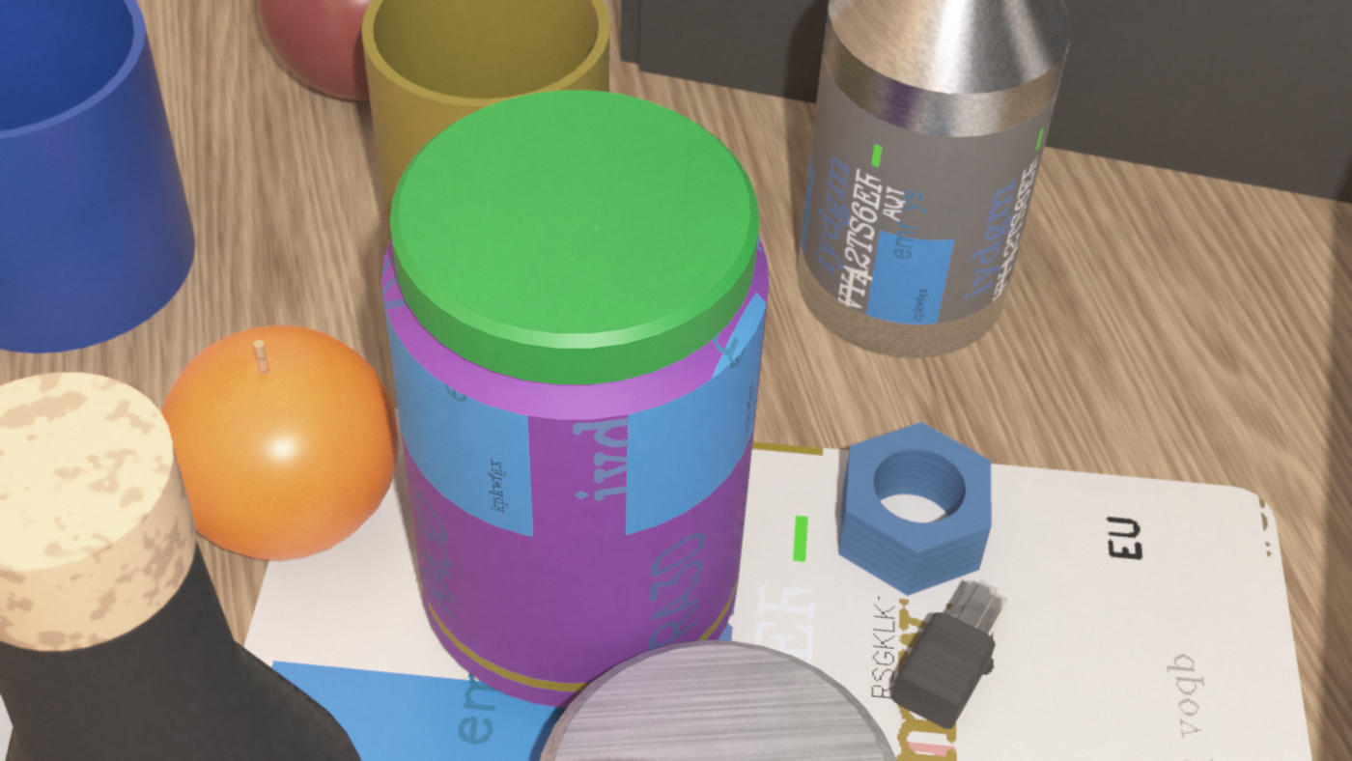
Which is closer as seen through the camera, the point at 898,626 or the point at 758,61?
the point at 898,626

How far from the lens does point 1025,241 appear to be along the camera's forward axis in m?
0.577

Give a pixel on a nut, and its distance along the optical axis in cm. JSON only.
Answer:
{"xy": [931, 479], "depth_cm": 50.2}

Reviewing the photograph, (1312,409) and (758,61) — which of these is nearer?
(1312,409)

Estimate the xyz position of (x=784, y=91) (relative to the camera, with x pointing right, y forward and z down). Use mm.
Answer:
(37, 617, -98)

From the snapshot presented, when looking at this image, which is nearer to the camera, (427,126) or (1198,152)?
(427,126)

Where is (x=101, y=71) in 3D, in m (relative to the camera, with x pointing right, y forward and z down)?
(-0.173, 0.547, -0.093)

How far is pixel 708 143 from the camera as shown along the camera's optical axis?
0.394 metres

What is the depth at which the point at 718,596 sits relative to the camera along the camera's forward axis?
0.450 meters

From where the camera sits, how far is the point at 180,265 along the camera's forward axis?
54.9cm

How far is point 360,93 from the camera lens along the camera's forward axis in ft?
1.928

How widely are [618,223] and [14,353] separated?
241 millimetres

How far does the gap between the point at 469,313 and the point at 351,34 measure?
0.770ft

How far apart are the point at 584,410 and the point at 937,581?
0.156 m

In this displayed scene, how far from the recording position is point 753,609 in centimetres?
48.2

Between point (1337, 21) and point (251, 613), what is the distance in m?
0.360

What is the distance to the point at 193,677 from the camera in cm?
23.9

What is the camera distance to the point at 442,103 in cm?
47.6

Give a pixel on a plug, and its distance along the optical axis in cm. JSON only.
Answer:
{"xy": [950, 656], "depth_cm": 46.0}
